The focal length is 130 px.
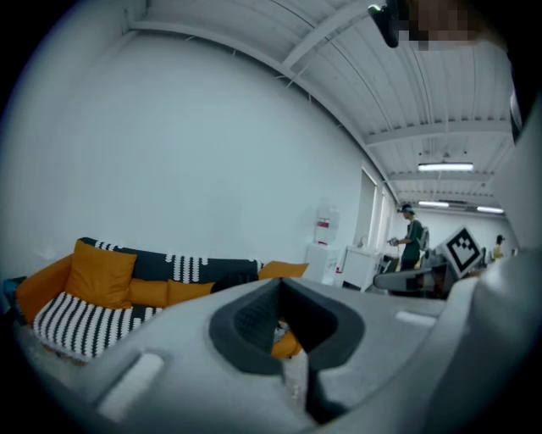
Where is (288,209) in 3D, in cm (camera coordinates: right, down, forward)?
(13.5, -7.0, 133.2)

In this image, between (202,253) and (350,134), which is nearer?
(202,253)

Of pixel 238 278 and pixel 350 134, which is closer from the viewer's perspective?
pixel 238 278

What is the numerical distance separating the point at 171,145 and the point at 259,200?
0.853 meters

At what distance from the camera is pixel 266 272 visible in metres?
1.013

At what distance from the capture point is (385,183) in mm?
3324

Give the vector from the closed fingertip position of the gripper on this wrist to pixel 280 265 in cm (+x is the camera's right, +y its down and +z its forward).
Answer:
(3.7, 37.5, 95.8)

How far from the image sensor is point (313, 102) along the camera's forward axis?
147.8cm

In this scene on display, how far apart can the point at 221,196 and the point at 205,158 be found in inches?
12.76

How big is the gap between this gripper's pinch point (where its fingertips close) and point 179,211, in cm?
100.2

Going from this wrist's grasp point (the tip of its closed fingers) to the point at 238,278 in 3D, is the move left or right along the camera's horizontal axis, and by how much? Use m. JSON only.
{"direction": "left", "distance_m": 0.188}

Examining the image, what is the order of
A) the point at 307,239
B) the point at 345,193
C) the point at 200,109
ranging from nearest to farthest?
the point at 200,109 < the point at 307,239 < the point at 345,193

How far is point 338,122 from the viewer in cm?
173.2

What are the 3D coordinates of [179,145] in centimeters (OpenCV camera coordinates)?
(-72.2, -53.8, 76.3)

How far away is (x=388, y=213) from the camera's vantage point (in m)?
3.896

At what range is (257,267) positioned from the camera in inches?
43.59

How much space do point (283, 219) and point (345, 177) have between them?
4.726 ft

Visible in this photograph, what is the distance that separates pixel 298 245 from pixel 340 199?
1.035 m

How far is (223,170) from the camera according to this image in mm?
963

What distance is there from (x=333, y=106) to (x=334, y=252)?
6.391ft

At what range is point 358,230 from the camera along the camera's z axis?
8.490ft

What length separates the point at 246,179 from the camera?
107.5cm

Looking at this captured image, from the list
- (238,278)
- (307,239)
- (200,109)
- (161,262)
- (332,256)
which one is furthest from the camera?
(307,239)

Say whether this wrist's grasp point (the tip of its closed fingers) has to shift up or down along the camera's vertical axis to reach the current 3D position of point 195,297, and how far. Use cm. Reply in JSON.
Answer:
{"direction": "down", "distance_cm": 49.1}

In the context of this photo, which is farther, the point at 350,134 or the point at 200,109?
the point at 350,134

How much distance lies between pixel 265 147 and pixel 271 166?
0.192 meters

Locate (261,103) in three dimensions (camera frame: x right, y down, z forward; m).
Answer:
(-0.148, -1.170, 1.074)
